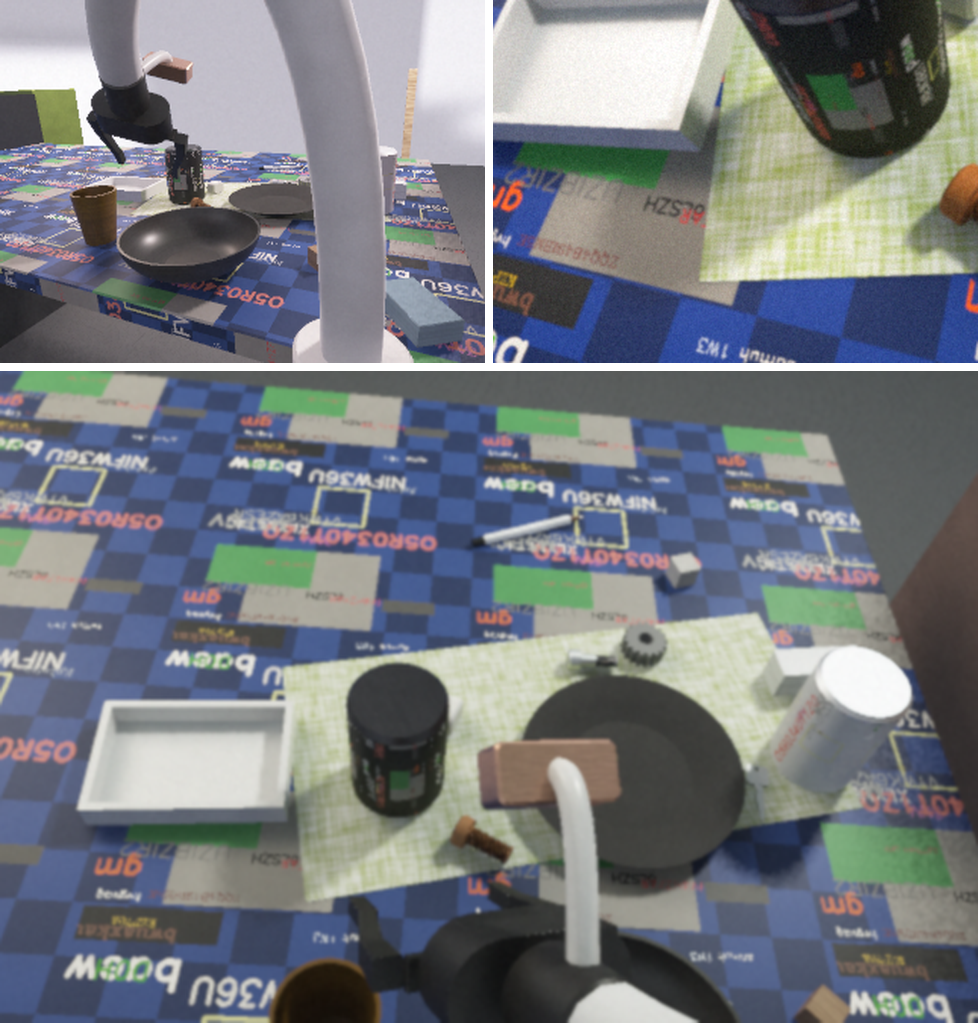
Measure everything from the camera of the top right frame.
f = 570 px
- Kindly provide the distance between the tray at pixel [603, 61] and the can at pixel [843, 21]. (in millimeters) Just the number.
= 209
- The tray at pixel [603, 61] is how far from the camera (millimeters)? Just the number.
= 352
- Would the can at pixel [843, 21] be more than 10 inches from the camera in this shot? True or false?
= false
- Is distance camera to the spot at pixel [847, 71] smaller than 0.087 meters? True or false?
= false
